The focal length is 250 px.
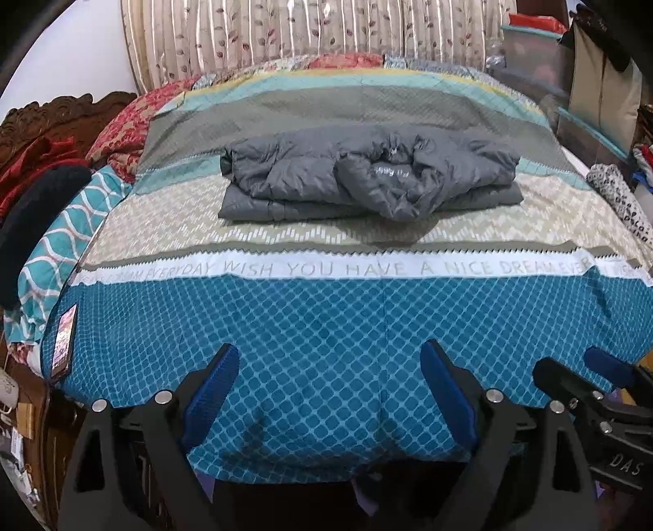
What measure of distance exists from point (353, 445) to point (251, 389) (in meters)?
0.10

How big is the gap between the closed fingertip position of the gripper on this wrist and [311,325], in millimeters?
118

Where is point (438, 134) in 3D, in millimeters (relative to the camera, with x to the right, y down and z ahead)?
(185, -238, 340)

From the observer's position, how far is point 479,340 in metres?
0.21

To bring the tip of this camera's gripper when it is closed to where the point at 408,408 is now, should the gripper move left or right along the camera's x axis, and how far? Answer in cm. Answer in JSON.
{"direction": "right", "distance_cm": 6.7}

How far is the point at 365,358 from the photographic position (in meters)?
0.22

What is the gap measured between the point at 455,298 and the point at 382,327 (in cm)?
8.9

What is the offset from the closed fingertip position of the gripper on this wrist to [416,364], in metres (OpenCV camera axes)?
(0.079, 0.043, 0.075)

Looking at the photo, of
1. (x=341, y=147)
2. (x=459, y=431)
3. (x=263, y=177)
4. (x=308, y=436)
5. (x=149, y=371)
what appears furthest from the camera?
(x=263, y=177)

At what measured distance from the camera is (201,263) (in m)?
0.32

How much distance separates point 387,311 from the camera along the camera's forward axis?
0.812 ft

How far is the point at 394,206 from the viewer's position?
0.27 metres

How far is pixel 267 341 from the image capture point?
238 millimetres

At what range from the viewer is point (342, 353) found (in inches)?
8.78

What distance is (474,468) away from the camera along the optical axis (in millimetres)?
42

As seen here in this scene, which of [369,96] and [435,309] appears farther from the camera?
[369,96]

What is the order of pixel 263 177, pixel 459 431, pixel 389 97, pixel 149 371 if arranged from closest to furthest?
pixel 459 431 < pixel 149 371 < pixel 263 177 < pixel 389 97

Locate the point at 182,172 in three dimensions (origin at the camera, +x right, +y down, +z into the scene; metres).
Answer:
(-0.403, -0.290, 0.572)

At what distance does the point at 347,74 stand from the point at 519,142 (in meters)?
0.57

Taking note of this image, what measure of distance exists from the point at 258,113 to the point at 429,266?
2.040 ft

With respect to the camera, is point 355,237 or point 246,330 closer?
point 246,330

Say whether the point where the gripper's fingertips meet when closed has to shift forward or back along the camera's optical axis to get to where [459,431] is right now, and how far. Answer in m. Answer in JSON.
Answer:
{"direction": "back", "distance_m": 0.064}

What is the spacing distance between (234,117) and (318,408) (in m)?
0.74

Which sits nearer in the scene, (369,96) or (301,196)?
(301,196)

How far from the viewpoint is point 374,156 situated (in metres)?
0.31

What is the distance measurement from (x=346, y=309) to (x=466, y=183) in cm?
23.7

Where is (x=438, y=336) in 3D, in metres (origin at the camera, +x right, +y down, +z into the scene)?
(0.107, 0.057, 0.221)
